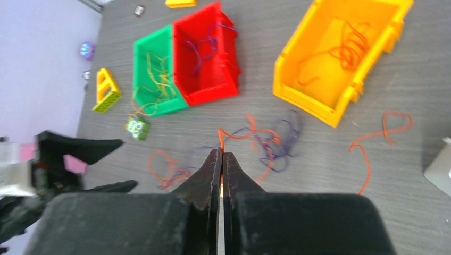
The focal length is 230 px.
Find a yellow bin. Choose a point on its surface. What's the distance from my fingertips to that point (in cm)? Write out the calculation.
Where the fingertips would meet: pixel (222, 154), depth ≈ 14.9 cm
Yellow bin: pixel (350, 29), depth ≈ 38.3 cm
Forward = object depth - fingertip depth = 38.3 - 14.9 = 23.4 cm
Right of the fingertips ≈ 21.1 cm
Down from the fingertips ≈ -18.3 cm
Distance = √(forward² + right² + down²) = √(23.4² + 21.1² + (-18.3)²) = 36.4 cm
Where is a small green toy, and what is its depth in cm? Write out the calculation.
Position in the image: (138, 126)
Edge pixels: (133, 138), (141, 117)
Apparent span = √((141 - 133)² + (138 - 117)²) = 22 px
Physical span ≈ 5.8 cm
Depth = focal length × physical span / apparent span = 230 × 5.8 / 22 = 60.6 cm
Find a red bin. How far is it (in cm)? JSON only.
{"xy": [207, 71], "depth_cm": 52.6}
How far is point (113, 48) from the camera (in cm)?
74.1
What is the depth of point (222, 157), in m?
0.127
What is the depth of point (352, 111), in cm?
36.7
